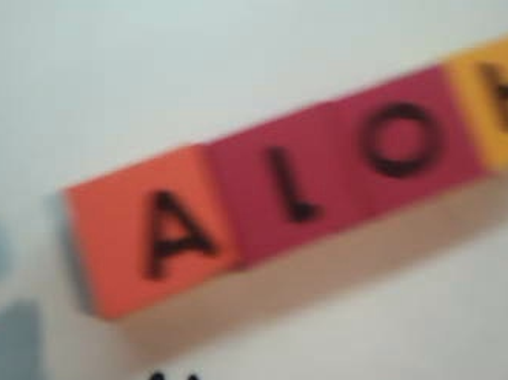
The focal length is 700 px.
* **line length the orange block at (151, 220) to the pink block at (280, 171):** 5.0 centimeters
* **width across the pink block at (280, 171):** 4.7 centimeters
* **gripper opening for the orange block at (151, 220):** 5.2 centimeters
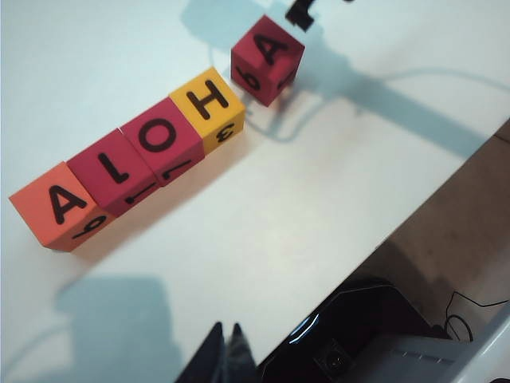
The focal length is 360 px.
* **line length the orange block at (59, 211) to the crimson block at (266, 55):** 22.0 centimeters
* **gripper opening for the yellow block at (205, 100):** 4.4 centimeters
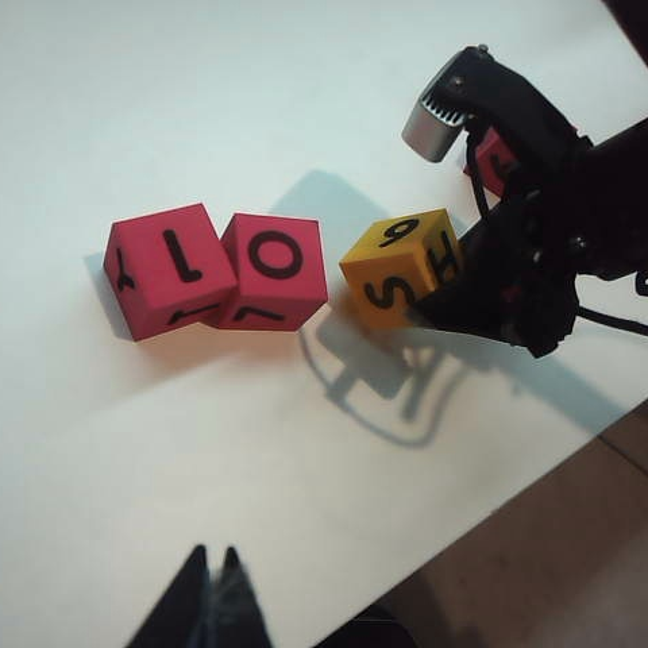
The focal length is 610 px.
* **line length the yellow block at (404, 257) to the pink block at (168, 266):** 12.5 centimeters
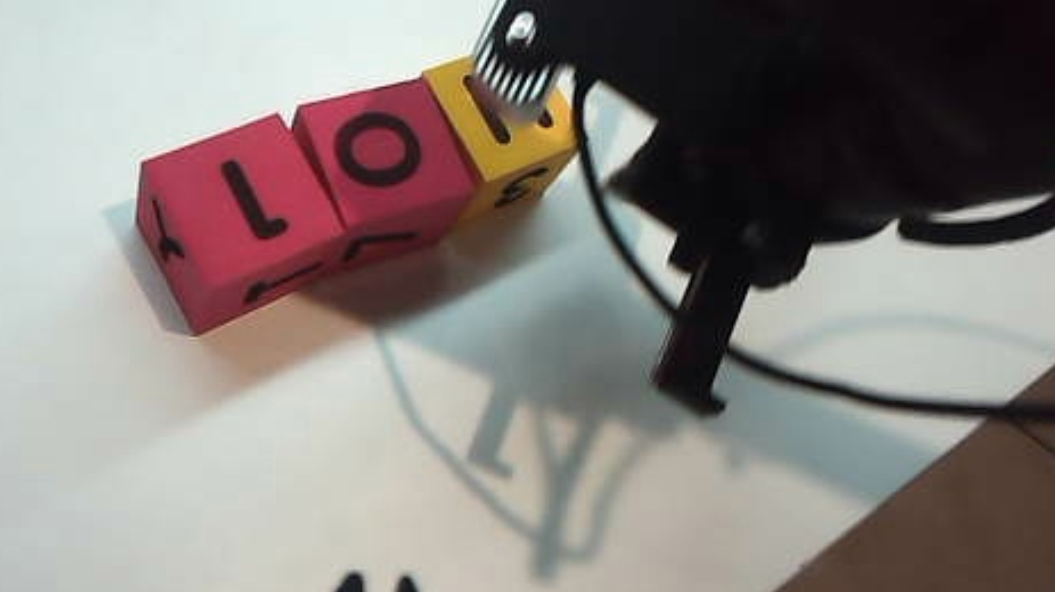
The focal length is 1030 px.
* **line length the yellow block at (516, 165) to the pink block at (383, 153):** 4.7 centimeters
